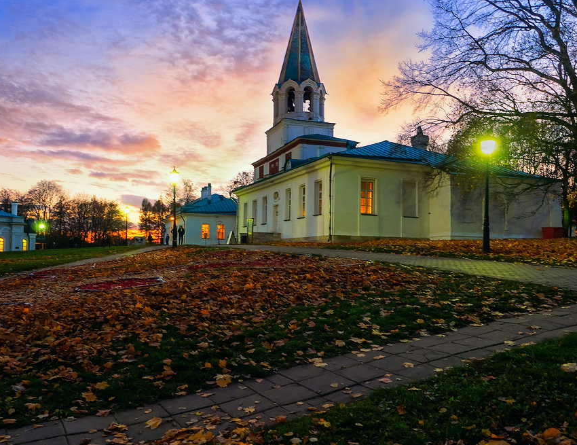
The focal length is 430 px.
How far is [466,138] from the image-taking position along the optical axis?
70.8 ft

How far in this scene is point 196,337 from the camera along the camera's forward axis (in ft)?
19.5

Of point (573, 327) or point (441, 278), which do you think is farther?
point (441, 278)

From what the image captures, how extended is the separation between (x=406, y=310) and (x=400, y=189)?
879 inches

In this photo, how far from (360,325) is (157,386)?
3.18 m

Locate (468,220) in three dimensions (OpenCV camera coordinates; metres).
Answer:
(11.18, -0.10, 27.48)

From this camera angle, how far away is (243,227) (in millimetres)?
41916

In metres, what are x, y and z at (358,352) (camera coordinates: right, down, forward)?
(0.89, 1.65, 5.46)

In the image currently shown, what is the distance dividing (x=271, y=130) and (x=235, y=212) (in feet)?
47.9

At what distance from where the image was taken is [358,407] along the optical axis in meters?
3.70

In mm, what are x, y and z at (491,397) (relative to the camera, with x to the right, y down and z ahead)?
(1710, 1479, 3662)

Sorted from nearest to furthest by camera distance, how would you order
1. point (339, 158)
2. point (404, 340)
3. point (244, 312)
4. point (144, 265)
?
point (404, 340) → point (244, 312) → point (144, 265) → point (339, 158)

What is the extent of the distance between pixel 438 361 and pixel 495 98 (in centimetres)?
1964

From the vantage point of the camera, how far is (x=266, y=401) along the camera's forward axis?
4129 millimetres

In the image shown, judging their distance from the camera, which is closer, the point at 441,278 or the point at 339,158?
the point at 441,278

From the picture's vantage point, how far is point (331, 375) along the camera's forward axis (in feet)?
15.4

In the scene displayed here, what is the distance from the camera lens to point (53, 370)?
16.0ft

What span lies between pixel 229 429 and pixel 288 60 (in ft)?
137

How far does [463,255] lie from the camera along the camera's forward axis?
56.1 ft

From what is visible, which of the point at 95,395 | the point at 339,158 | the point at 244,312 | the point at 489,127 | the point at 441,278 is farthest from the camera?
the point at 339,158

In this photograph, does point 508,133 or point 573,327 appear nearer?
point 573,327

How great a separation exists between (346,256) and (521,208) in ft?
62.7

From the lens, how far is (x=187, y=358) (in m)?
5.25
